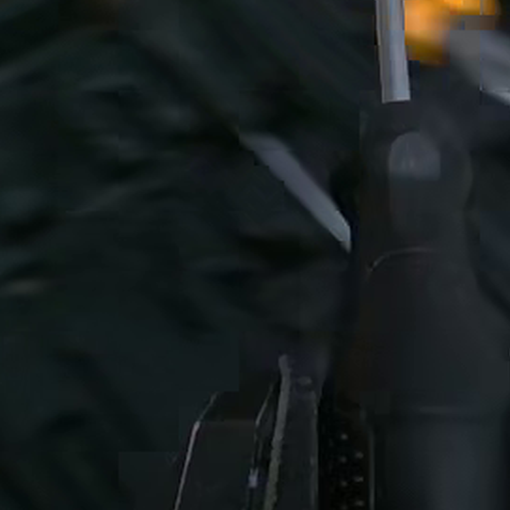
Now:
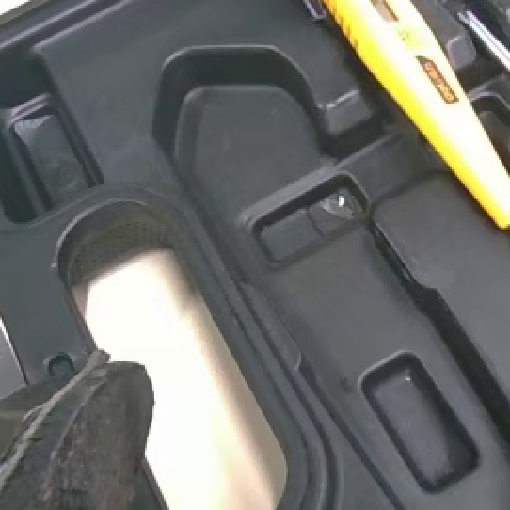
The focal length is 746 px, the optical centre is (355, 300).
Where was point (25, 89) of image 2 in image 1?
out of view
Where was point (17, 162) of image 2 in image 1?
out of view
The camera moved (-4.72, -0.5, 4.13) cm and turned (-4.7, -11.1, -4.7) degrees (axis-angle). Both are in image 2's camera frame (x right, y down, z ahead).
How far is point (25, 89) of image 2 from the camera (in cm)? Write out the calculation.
In image 1: out of view, so can't triangulate
Depth by eye: about 20.7 cm
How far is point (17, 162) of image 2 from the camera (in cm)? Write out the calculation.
In image 1: out of view, so can't triangulate
Depth by eye: about 20.1 cm
